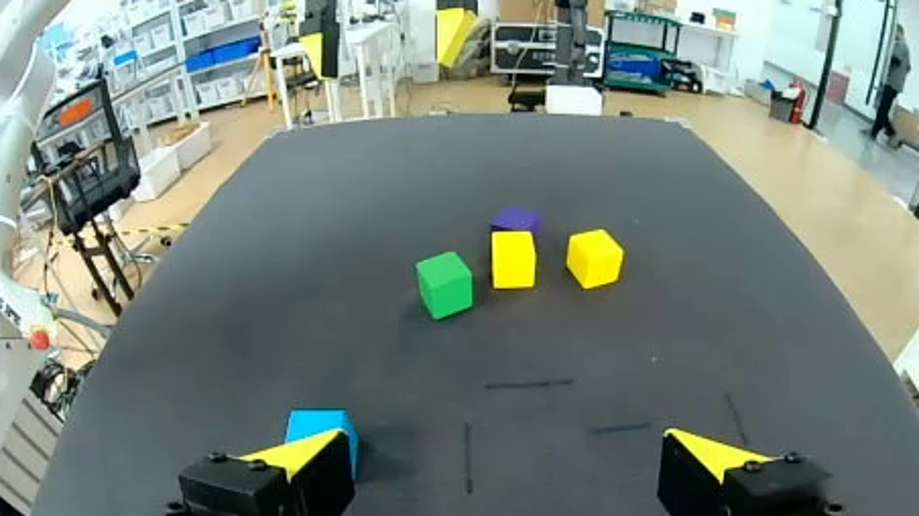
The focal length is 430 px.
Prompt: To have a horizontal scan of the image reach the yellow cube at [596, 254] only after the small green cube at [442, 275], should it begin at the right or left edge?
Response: left

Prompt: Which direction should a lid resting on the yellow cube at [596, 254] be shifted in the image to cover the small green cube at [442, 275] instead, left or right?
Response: left

